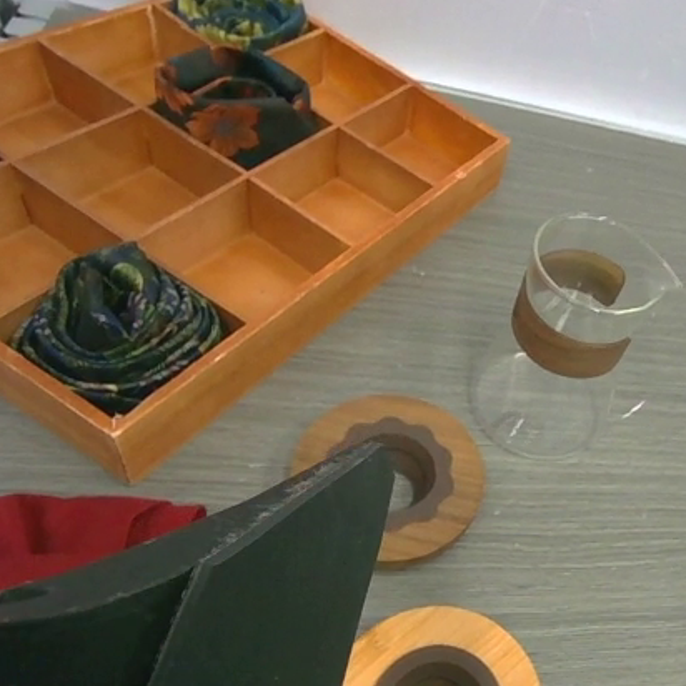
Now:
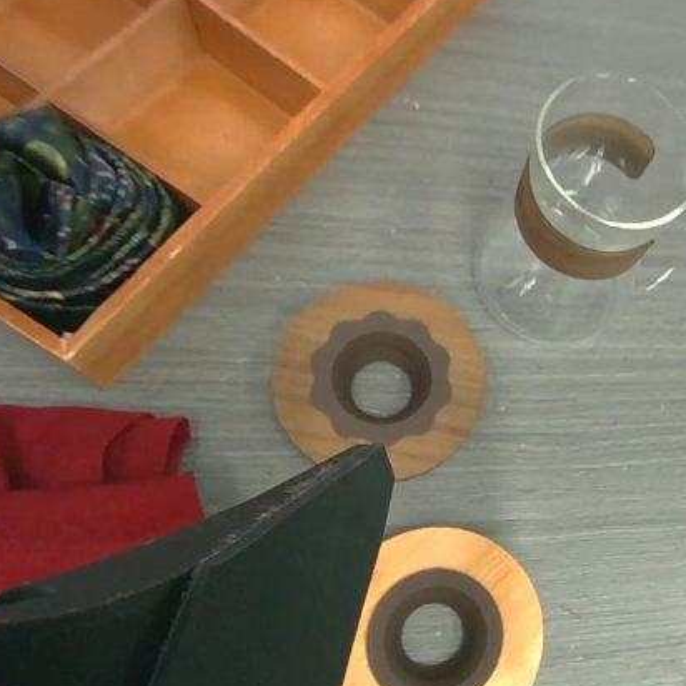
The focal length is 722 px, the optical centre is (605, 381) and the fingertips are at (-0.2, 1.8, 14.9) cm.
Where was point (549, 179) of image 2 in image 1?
[546, 280]
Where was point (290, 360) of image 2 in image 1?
[309, 454]
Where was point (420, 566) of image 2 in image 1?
[421, 643]
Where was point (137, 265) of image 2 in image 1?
[185, 366]
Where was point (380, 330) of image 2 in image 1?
[390, 432]
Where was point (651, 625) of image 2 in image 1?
out of view
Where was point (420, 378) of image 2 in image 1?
[423, 480]
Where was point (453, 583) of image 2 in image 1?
[454, 660]
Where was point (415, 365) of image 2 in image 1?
[419, 467]
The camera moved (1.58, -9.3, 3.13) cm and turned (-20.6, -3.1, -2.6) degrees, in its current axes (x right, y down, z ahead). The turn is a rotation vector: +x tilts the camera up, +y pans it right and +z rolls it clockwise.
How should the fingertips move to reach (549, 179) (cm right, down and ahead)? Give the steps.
Same point in image 1: (546, 280)
Lens distortion: small
Without the rotation = (546, 280) rotated by (20.6, 3.1, 2.6) degrees = (592, -13)
Shift in y = -13 - 179 = -192 px
Pixels from centre = -13 - 381 = -394 px
Depth = (focal length · move down - pixels from centre · move ahead) / shift = (722 · (-9.3) - (-394) · 3.13) / (-192) = (-6714.6 - (-1233.22)) / (-192) = -5481.38 / (-192) = 28.5 cm
Right of the camera = (x - centre x) · depth / focal length = (549 - 605) · 28.5 / 722 = -2.2 cm
Down from the camera = (y - centre y) · depth / focal length = (179 - 381) · 28.5 / 722 = -8.0 cm
Offset = (right, down, depth) - fingertips = (-2.2, -8.0, 28.5) - (-0.2, 1.8, 14.9) = (-2.0, -9.8, 13.6) cm
Between the fingers? no
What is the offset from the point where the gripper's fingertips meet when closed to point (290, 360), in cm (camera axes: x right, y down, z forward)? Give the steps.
Same point in image 1: (309, 454)
Lens distortion: small
Without the rotation = (309, 454) rotated by (20.6, 3.1, 2.6) degrees = (348, 178)
Shift in y = 178 - 360 = -182 px
Pixels from centre = 178 - 381 = -203 px
Depth = (focal length · move down - pixels from centre · move ahead) / shift = (722 · (-9.3) - (-203) · 3.13) / (-182) = (-6714.6 - (-635.39)) / (-182) = -6079.21 / (-182) = 33.4 cm
Right of the camera = (x - centre x) · depth / focal length = (290 - 605) · 33.4 / 722 = -14.6 cm
Down from the camera = (y - centre y) · depth / focal length = (360 - 381) · 33.4 / 722 = -1.0 cm
Offset = (right, down, depth) - fingertips = (-14.6, -1.0, 33.4) - (-0.2, 1.8, 14.9) = (-14.4, -2.8, 18.5) cm
Between the fingers? no
